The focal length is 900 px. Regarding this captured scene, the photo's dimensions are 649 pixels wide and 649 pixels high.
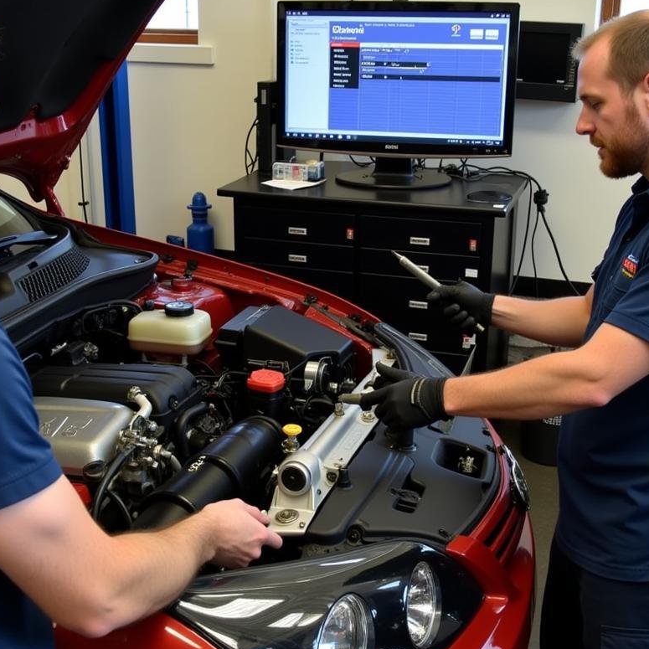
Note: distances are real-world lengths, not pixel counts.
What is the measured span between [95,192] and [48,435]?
3.61 meters

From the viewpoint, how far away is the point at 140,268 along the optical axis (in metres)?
2.20

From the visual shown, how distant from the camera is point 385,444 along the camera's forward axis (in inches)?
69.3

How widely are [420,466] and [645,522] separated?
1.33 feet

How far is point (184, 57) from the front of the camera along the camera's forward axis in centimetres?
457

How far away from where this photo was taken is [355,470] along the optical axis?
1652 mm

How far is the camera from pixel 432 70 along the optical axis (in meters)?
3.49

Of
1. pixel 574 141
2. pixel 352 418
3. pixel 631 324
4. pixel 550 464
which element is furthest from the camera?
pixel 574 141

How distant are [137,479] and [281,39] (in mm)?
2525

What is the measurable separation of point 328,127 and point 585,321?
1918mm

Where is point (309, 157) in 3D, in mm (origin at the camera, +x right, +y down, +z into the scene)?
(-71, -784, 4218)

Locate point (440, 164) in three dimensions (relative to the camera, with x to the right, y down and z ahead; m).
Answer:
(0.51, -0.70, 3.93)

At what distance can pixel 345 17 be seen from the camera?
11.5 feet

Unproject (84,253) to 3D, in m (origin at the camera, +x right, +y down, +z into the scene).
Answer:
(-0.59, -0.18, 2.21)

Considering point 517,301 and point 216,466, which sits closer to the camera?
point 216,466

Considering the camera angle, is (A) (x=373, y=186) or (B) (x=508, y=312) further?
(A) (x=373, y=186)

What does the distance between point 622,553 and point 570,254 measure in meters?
2.71

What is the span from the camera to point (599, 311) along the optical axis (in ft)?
5.68

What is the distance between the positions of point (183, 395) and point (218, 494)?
1.07 feet

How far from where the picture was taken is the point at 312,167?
3.71 metres

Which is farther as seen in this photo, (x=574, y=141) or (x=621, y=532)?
(x=574, y=141)

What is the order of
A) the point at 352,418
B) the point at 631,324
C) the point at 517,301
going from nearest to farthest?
the point at 631,324 < the point at 352,418 < the point at 517,301

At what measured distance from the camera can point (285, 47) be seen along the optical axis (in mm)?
3602
